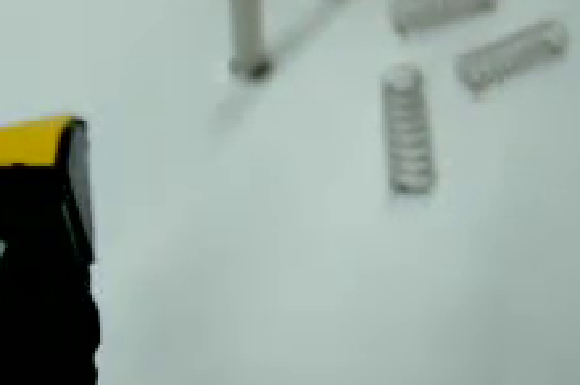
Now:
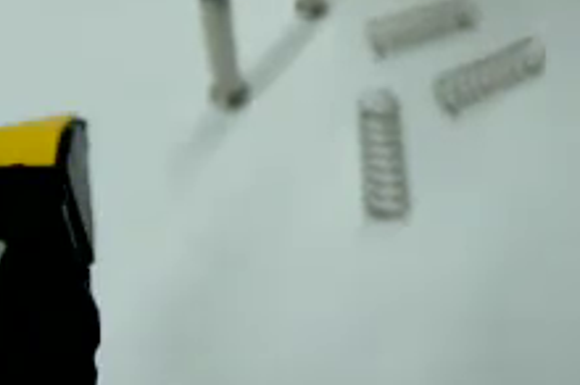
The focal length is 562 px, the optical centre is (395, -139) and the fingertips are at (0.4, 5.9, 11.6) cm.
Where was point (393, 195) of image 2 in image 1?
[417, 169]
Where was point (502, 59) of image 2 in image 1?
[525, 40]
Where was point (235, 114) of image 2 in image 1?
[258, 88]
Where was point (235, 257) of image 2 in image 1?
[255, 231]
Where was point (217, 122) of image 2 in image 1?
[239, 95]
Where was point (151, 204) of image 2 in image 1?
[168, 177]
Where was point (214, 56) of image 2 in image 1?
[238, 28]
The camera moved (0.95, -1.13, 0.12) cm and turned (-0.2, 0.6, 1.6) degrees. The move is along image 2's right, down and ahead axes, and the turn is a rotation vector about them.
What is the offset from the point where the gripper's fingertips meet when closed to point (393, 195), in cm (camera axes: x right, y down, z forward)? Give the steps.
Same point in image 1: (417, 169)
Lens distortion: too large to triangulate
Estimated depth: about 17.5 cm
Right of the camera: about -0.1 cm
Down from the camera: about 11.9 cm
Offset = (right, down, depth) - fingertips = (-0.1, 11.9, 17.5) - (0.4, 5.9, 11.6) = (-0.5, 6.0, 5.9) cm
Between the fingers? no
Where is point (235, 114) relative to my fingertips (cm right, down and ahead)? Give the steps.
Same point in image 1: (258, 88)
Lens distortion: too large to triangulate
Estimated depth: about 20.1 cm
Right of the camera: about -6.4 cm
Down from the camera: about 10.1 cm
Offset = (right, down, depth) - fingertips = (-6.4, 10.1, 20.1) - (0.4, 5.9, 11.6) = (-6.8, 4.2, 8.5) cm
Between the fingers? no
